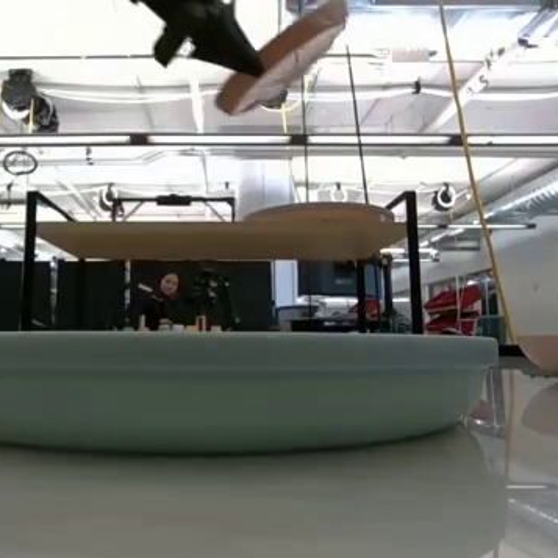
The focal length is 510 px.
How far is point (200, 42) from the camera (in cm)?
49.0
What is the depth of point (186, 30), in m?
0.432
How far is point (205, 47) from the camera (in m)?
0.507
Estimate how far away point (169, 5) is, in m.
0.483
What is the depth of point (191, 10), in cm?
42.3
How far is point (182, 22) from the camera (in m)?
0.429
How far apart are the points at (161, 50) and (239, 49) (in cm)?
9.8
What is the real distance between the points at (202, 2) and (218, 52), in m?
0.075
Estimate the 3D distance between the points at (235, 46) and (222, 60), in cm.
1.8
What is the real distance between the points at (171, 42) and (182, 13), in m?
0.026
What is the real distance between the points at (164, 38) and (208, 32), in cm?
6.2
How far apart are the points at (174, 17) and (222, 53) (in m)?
0.095
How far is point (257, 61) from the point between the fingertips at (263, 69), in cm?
1.5
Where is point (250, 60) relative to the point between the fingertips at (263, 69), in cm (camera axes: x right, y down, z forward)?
-1.4, -0.4, -1.3
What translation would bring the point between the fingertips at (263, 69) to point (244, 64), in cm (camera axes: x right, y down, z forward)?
-2.0, -0.1, -1.0
